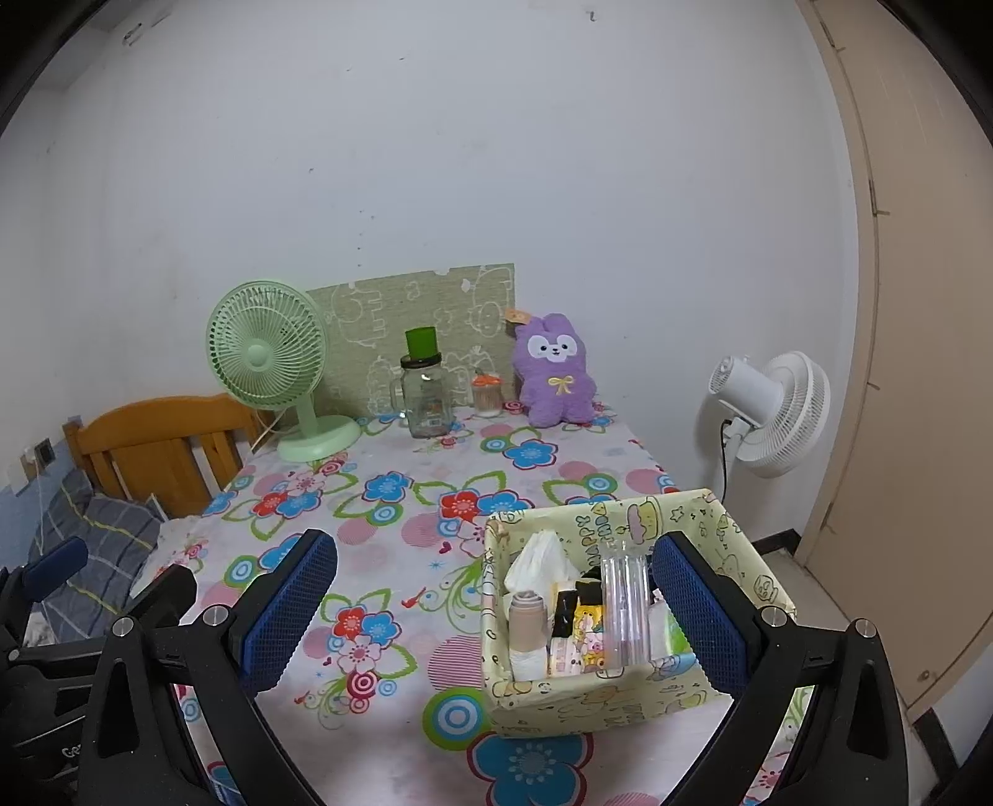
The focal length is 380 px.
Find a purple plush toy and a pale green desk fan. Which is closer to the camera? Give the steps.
Purple plush toy: pixel (550, 354), depth: about 66.1 cm
Pale green desk fan: pixel (267, 336), depth: about 48.4 cm
Depths: 48.4 < 66.1
Closer to the camera: pale green desk fan
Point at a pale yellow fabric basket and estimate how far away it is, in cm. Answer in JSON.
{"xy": [629, 695], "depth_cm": 16.3}
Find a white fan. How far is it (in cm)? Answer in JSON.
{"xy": [781, 404], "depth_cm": 61.7}
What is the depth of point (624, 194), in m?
0.639
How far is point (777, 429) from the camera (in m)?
0.605
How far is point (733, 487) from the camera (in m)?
0.957
